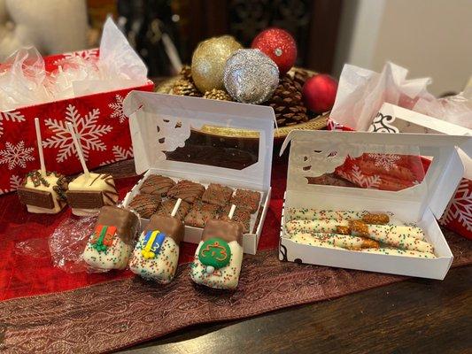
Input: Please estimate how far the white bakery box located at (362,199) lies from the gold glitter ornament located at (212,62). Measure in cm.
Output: From the white bakery box located at (362,199) to the gold glitter ornament located at (212,62) it is 28.2 cm.
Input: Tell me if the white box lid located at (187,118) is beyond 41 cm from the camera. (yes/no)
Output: Yes
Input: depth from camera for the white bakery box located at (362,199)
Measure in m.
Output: The white bakery box located at (362,199) lies at roughly 0.704 m from the camera.
